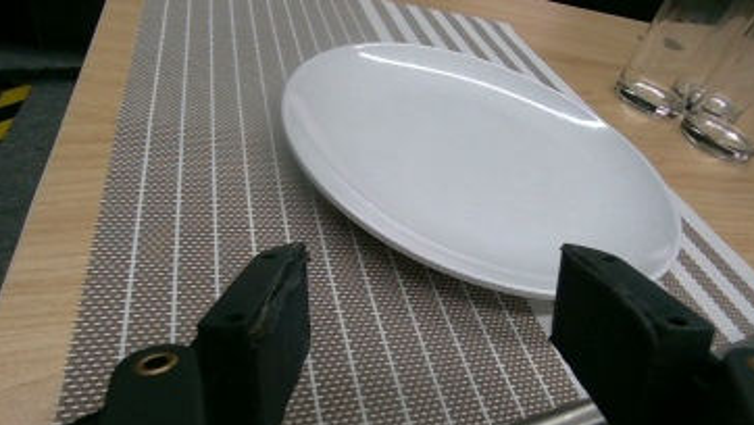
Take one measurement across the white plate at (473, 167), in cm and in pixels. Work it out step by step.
Real size: about 19.0 cm
Opposite edges: (283, 93), (678, 251)
Size in the image = sqrt((678 - 283)^2 + (251 - 93)^2) = 425 px
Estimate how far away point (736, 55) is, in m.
0.312
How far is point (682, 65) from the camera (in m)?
0.335
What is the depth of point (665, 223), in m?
0.217
